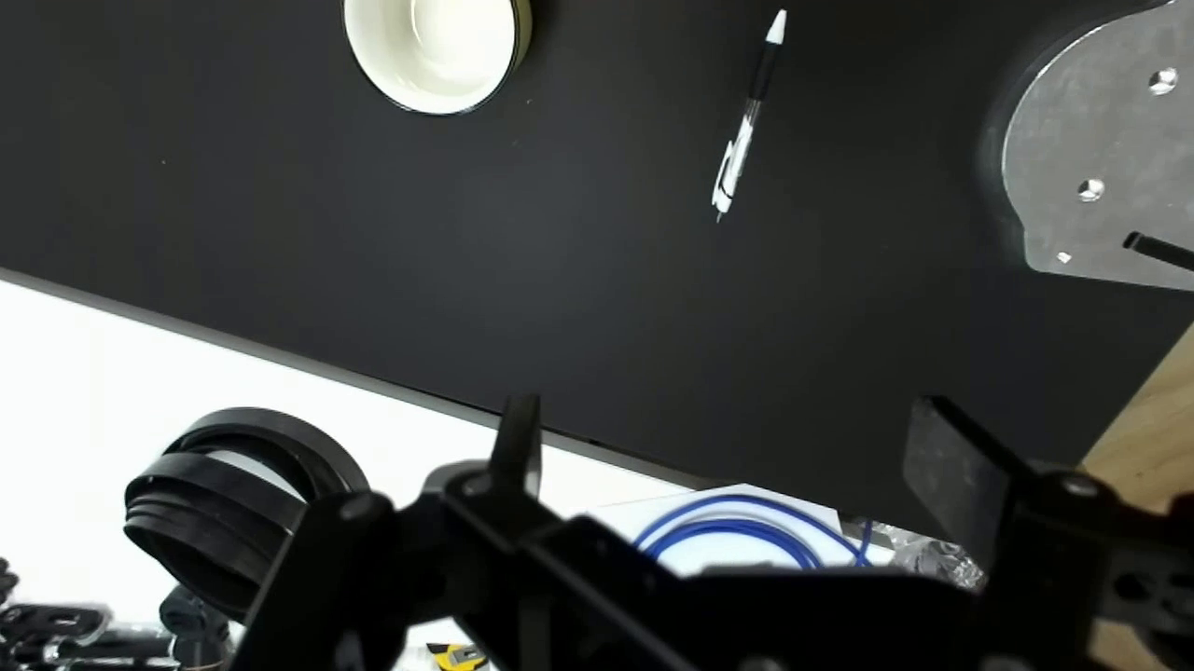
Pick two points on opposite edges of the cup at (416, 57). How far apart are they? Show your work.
Real span: about 8.8 cm
Opposite edges: (355, 57), (515, 57)
Apparent span = 515 - 355 = 160 px
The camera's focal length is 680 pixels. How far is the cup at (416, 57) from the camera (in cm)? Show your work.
Depth = focal length * real span / apparent span = 680 * 8.8 / 160 = 37.4 cm
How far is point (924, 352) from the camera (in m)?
0.540
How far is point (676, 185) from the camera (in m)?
0.485
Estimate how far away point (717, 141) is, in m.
0.469
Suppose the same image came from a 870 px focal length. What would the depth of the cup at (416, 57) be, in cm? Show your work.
Depth = focal length * real span / apparent span = 870 * 8.8 / 160 = 47.9 cm
